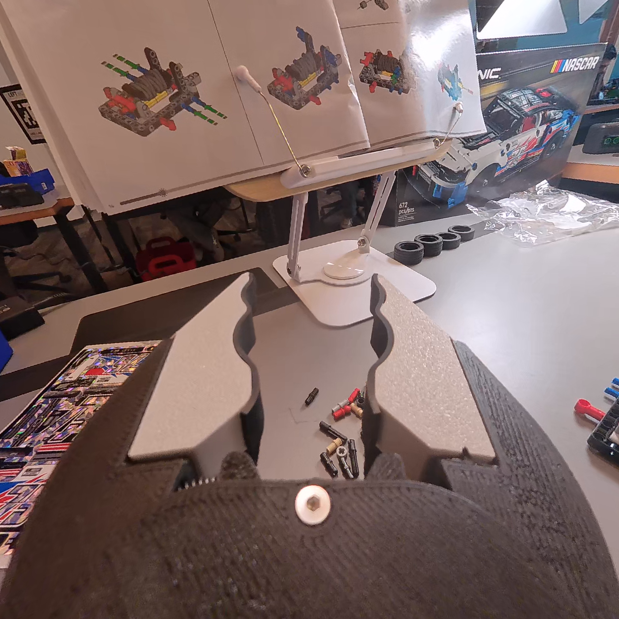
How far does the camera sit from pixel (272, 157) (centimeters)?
About 26.2 cm from the camera.

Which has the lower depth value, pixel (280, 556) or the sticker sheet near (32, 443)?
That's pixel (280, 556).

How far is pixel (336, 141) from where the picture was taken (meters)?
Depth: 0.280 m.

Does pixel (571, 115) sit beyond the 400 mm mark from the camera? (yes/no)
yes

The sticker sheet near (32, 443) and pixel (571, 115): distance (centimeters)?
Close to 91.3 cm.

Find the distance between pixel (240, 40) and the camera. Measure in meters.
Around 0.239 m.

